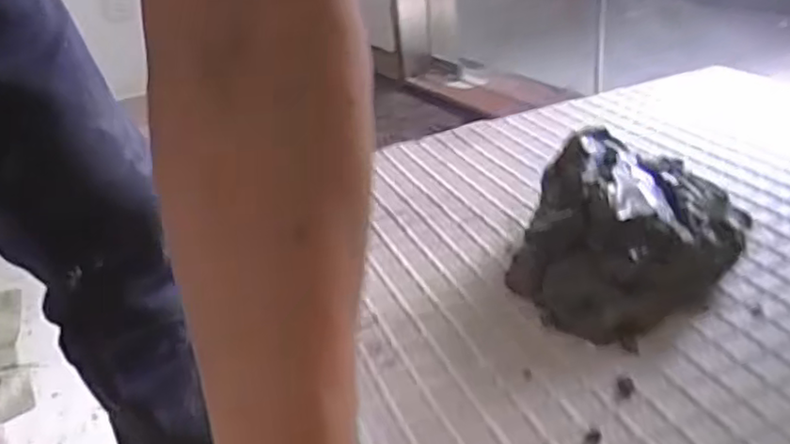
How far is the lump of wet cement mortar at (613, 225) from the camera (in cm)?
60.7
